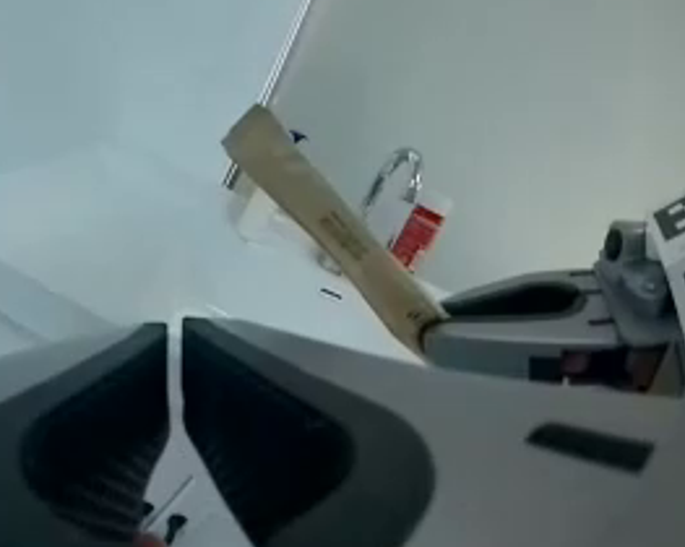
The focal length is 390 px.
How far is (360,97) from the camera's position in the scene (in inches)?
35.50

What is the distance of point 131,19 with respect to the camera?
57.7 centimetres

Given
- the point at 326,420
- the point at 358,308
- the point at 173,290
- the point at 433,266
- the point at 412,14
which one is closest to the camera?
the point at 326,420

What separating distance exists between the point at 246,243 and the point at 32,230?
1.311 ft

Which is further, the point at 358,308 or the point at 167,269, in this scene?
the point at 358,308

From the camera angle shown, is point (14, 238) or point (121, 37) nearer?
point (14, 238)

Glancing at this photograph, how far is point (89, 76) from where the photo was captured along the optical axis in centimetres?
60.2

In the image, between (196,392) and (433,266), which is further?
(433,266)

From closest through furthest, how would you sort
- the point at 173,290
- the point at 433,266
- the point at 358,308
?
the point at 173,290, the point at 358,308, the point at 433,266

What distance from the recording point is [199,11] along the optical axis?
1.986ft

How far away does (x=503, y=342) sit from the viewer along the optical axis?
22.0 cm

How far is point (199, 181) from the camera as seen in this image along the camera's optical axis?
715 millimetres

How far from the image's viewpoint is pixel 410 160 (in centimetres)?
66.0

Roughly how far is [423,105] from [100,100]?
75.7cm

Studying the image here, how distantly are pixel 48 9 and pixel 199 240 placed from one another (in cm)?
61.0

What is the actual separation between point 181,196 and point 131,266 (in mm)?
358

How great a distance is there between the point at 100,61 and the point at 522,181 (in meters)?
1.08

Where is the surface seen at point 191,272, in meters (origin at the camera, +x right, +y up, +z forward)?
(-0.174, -0.005, 0.458)

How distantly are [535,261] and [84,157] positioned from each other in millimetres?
1162

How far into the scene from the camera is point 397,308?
0.26 meters

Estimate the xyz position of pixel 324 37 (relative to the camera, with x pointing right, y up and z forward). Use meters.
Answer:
(-0.009, 0.538, 0.832)

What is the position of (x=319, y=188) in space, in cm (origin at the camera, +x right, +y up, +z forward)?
(-1.1, 4.5, 21.7)

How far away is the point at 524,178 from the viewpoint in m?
1.08
